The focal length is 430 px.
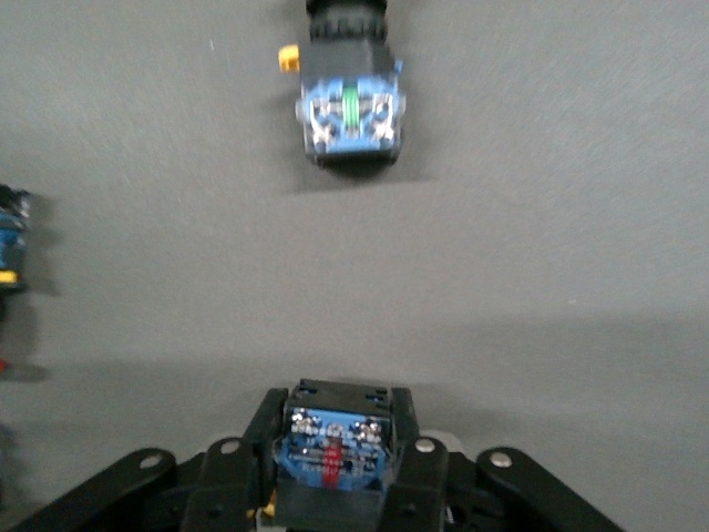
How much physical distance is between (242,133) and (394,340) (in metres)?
0.104

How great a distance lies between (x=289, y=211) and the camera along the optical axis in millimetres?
173

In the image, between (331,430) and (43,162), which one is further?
(43,162)

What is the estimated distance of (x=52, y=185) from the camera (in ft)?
0.579

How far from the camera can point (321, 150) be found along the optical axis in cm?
14.7

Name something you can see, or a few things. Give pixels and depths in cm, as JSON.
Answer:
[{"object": "yellow-orange cap", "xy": [289, 59], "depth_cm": 14.9}, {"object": "dark-bodied switch", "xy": [332, 450], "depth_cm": 13.4}]

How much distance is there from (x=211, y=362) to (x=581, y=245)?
0.514ft

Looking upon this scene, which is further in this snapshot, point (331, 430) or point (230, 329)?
point (230, 329)

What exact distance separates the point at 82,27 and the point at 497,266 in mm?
195

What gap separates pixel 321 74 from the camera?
14.4cm

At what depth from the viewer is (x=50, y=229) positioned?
177mm

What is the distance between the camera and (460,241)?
171 millimetres

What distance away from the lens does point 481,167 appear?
170 millimetres

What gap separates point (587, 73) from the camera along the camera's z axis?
166mm

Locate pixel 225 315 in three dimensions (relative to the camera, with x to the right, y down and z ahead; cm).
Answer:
(-5.4, 2.0, 17.6)

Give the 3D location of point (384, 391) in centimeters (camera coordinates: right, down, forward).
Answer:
(1.0, 4.6, 15.8)

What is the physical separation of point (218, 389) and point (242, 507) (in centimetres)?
9.6
